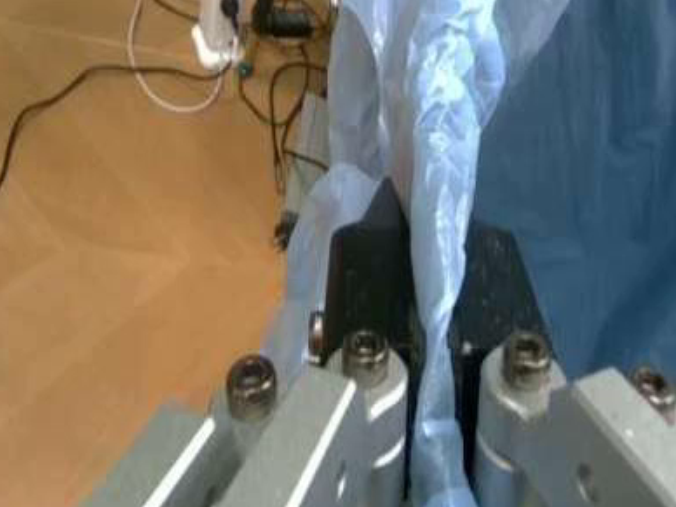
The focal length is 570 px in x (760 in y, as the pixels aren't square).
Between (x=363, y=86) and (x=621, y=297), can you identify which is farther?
(x=621, y=297)

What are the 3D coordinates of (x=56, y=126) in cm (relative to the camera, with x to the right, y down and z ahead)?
(-49.9, -17.1, 102.4)

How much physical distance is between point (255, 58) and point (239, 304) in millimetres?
474

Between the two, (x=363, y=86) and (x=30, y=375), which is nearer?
(x=363, y=86)

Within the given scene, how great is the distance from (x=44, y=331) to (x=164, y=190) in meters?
0.268

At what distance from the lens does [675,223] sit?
0.193m

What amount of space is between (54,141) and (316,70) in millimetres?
546

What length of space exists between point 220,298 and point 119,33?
514 mm

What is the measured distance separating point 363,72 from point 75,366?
32.20 inches

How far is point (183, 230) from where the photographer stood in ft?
3.269

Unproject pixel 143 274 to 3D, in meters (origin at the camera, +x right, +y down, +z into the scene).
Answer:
(-0.313, 0.024, 0.938)

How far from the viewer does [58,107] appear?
3.423 ft

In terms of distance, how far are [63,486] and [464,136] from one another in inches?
31.82

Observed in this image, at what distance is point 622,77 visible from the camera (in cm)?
17.6

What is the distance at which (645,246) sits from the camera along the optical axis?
0.656 ft

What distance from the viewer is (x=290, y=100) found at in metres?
1.210

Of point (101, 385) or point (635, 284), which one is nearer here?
point (635, 284)

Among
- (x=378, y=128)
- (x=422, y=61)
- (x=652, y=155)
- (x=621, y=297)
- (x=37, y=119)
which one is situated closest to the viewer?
(x=422, y=61)

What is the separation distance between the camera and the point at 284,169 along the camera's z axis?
1118 millimetres

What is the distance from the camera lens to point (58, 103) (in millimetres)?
1046

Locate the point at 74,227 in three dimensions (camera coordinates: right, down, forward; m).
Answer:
(-0.428, -0.033, 0.942)

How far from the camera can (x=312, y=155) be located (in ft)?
3.543

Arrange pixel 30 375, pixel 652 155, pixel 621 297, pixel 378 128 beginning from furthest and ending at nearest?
pixel 30 375
pixel 621 297
pixel 652 155
pixel 378 128
